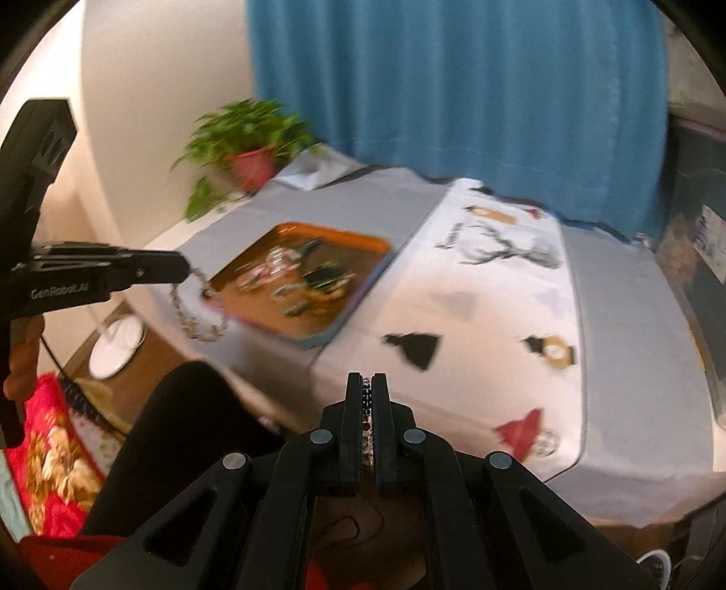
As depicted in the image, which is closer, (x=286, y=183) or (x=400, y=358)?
(x=400, y=358)

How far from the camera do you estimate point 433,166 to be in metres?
0.683

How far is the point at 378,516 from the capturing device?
0.575 m

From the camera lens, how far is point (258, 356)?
34.7cm

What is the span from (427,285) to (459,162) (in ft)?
1.626

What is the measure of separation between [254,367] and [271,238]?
10.54 inches

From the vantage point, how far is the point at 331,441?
7.5 centimetres

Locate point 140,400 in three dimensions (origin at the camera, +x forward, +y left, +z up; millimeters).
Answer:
(786, 874, -365)

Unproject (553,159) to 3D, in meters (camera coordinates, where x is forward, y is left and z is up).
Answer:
(0.488, -0.457, 0.356)

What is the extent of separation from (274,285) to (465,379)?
11.93 inches

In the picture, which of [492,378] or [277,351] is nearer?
[492,378]

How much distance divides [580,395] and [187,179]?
1.011 metres

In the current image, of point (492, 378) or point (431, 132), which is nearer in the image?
point (492, 378)

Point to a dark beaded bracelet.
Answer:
(366,403)

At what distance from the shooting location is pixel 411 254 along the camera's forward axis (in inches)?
18.06

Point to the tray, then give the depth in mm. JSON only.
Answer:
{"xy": [336, 231], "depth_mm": 505}

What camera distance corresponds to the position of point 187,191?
672mm

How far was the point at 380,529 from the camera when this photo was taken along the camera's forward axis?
21.56 inches

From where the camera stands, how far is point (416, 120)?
644 millimetres
